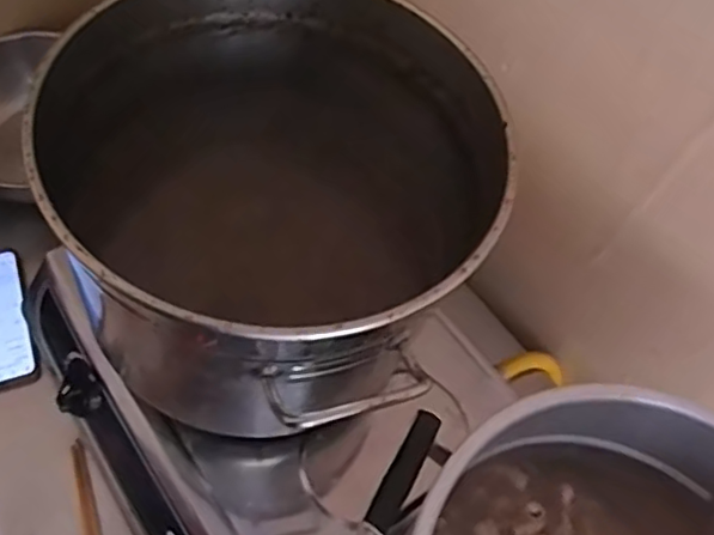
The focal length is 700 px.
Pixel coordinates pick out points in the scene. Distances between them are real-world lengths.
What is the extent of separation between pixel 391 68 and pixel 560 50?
150 mm

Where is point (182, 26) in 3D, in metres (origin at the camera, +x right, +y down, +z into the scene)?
(-0.161, -0.222, 0.615)

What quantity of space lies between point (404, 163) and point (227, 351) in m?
0.235

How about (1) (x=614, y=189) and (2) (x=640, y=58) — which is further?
(1) (x=614, y=189)

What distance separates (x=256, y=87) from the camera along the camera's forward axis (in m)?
0.662

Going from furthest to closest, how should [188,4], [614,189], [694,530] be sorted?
[614,189], [188,4], [694,530]

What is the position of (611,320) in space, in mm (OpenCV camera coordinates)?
(262, 52, 779)

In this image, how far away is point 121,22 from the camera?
1.872 feet

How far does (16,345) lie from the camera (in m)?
0.752

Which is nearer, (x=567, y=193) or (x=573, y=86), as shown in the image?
(x=573, y=86)

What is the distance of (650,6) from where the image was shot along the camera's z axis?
55.8 cm

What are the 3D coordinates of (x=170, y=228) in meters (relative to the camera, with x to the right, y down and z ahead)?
(-0.180, -0.038, 0.658)

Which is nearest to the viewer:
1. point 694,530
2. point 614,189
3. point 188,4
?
point 694,530

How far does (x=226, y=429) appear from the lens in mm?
625

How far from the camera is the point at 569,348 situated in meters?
0.816

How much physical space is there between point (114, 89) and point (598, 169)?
1.476ft

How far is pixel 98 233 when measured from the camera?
2.127 ft

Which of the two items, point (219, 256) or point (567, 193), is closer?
point (219, 256)

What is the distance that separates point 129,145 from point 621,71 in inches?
17.52

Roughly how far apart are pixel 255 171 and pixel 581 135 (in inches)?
11.82

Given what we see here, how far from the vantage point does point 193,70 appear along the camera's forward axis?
65.0 cm

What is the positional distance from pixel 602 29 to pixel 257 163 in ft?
1.040

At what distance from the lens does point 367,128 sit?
2.081ft
